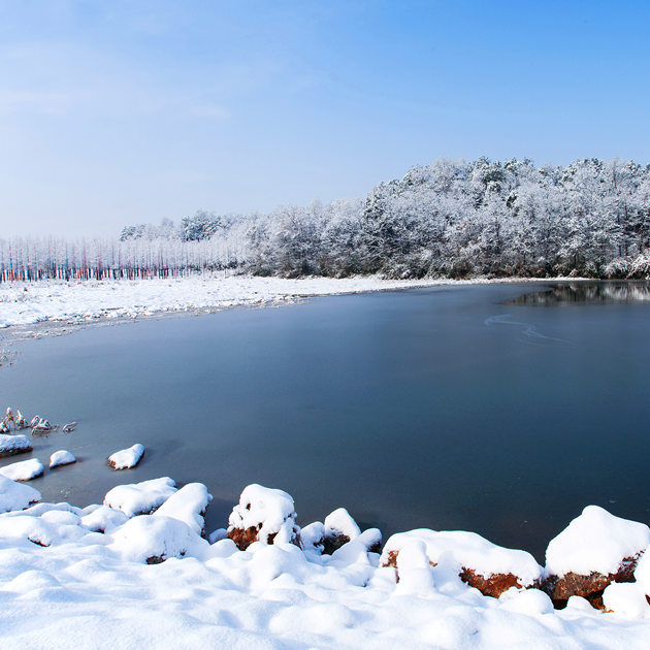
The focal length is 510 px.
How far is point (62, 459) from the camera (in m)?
6.09
